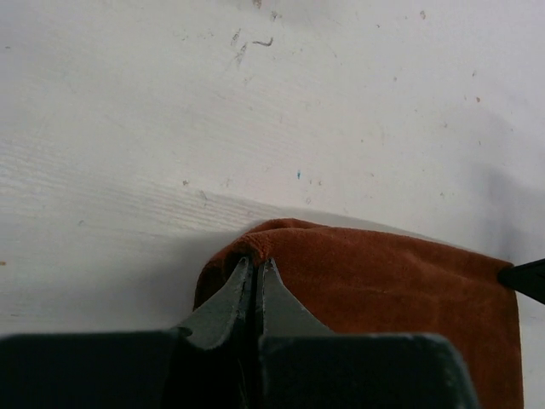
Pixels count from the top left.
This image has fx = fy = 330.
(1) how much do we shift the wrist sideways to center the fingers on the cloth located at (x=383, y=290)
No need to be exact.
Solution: Should be 0.08m right.
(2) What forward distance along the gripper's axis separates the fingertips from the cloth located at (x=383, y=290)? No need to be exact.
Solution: Approx. 0.03m.
